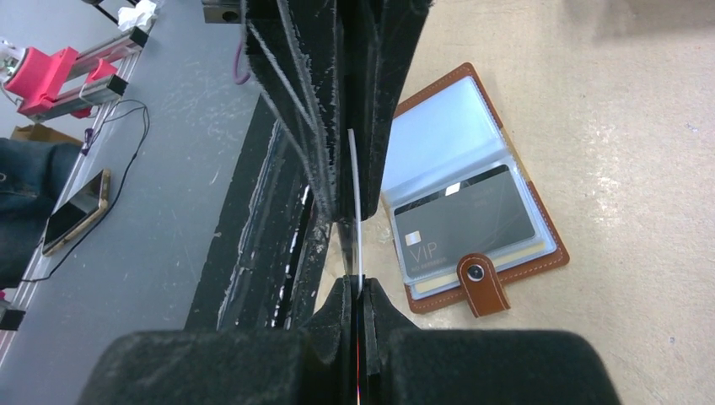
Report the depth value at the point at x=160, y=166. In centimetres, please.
49.3 centimetres

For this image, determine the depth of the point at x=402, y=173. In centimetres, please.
27.5 centimetres

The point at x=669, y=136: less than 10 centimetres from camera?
nope

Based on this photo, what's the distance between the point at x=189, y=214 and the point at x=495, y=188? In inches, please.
13.3 inches

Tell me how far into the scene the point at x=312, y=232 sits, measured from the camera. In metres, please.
0.327 metres

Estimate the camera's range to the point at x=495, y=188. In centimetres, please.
23.9 centimetres

